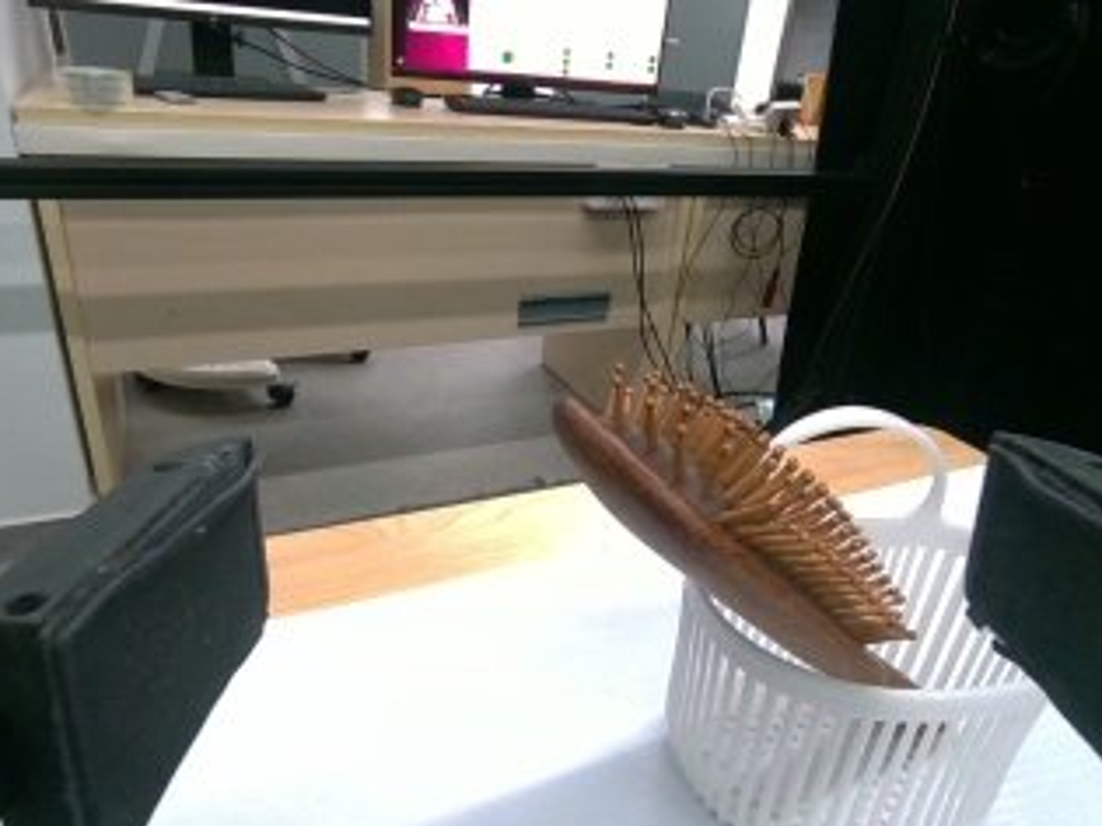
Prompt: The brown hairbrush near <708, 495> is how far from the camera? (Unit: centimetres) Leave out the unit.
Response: 18.7

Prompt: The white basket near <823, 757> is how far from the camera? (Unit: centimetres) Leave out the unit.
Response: 24.3

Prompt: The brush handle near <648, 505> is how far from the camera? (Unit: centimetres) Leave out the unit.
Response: 18.1

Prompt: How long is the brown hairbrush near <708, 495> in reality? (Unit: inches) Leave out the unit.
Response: 4.2

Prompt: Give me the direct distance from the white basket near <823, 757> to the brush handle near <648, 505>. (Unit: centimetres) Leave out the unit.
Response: 12.7

